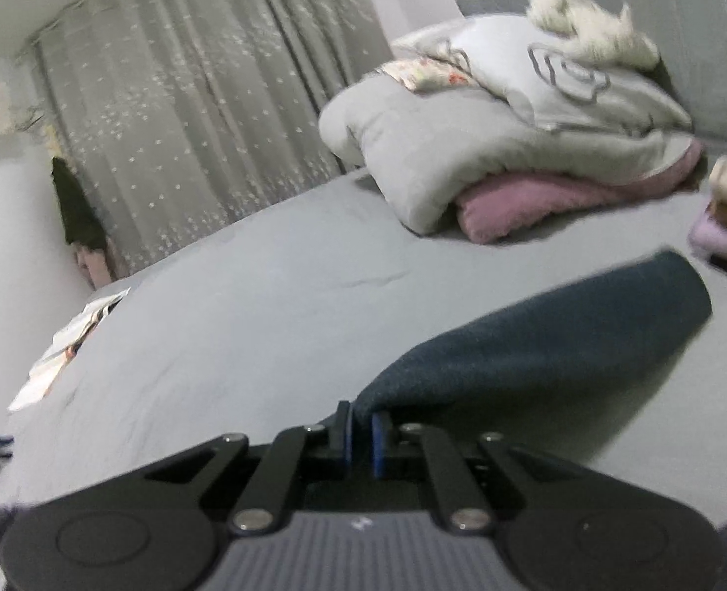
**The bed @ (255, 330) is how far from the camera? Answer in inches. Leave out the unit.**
20.6

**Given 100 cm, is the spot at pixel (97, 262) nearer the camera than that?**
No

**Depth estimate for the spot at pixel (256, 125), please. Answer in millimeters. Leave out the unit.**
2083

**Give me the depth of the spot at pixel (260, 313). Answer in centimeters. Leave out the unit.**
56.6

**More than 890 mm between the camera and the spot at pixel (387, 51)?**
Yes

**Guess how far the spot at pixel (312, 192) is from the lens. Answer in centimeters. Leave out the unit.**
133.6

